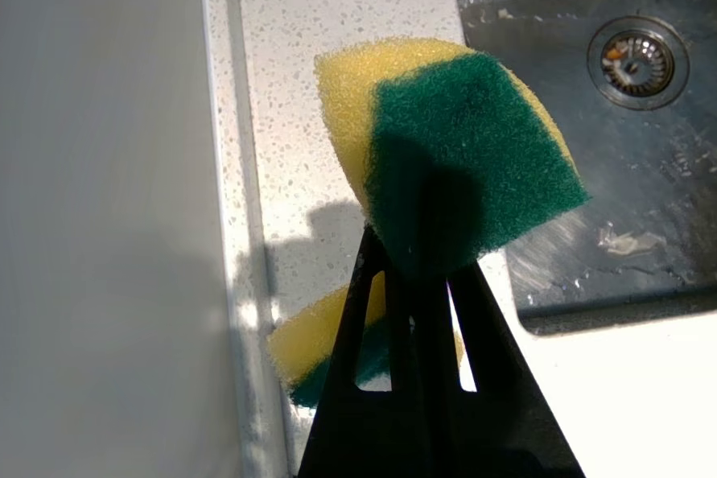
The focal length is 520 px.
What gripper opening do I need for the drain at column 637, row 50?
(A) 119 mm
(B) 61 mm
(A)
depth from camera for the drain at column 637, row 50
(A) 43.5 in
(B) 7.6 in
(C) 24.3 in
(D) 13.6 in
(C)
